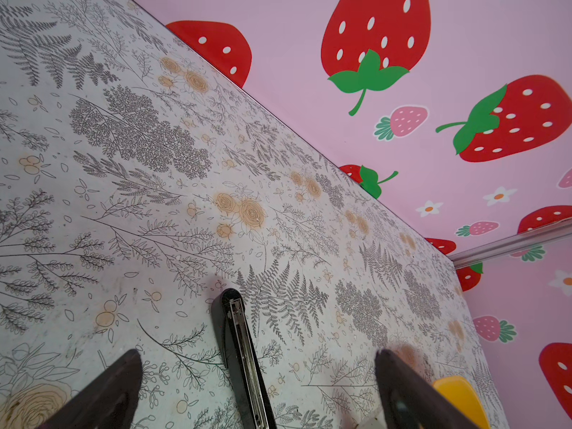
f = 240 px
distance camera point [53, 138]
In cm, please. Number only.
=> 21.0
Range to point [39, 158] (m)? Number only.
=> 0.195
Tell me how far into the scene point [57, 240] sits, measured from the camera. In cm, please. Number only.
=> 18.1
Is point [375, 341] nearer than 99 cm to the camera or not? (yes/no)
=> Yes.
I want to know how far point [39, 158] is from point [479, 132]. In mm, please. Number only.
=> 715
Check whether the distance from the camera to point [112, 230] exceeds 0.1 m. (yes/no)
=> Yes.
